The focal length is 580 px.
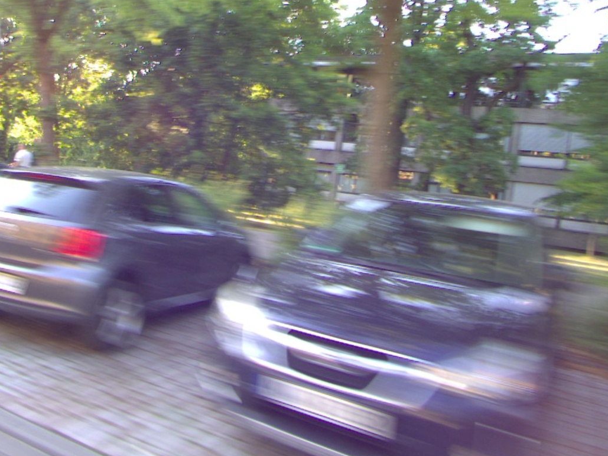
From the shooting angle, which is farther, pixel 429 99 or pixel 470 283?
pixel 429 99

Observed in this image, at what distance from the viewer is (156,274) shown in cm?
520

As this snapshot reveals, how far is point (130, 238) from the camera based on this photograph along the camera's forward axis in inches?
189

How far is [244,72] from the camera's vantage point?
56.6ft

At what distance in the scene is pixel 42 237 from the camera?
4333 millimetres

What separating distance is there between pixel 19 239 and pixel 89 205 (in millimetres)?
606

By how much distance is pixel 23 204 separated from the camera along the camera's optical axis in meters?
4.42

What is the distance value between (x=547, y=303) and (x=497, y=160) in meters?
26.3

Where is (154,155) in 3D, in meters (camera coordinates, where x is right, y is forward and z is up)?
(-5.03, 19.03, 2.36)

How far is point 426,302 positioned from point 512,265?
189 cm

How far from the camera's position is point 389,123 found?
7890 mm

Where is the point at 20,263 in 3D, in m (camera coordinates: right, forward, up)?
(-2.22, 4.32, -0.27)

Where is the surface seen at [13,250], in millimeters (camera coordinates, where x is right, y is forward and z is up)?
(-2297, 4364, -181)

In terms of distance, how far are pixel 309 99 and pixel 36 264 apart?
13.7 metres

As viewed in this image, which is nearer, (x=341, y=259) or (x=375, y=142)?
(x=341, y=259)

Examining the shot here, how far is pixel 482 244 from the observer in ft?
19.6

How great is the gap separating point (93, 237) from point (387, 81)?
4.78 metres

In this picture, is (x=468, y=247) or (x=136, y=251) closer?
(x=136, y=251)

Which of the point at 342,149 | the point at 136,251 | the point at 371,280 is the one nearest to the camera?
the point at 371,280

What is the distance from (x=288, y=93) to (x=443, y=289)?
49.6 feet

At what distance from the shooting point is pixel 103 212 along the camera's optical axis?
462 cm

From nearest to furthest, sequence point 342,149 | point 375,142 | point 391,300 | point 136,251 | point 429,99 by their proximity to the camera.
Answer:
point 391,300 < point 136,251 < point 375,142 < point 429,99 < point 342,149

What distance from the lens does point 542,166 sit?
40115mm
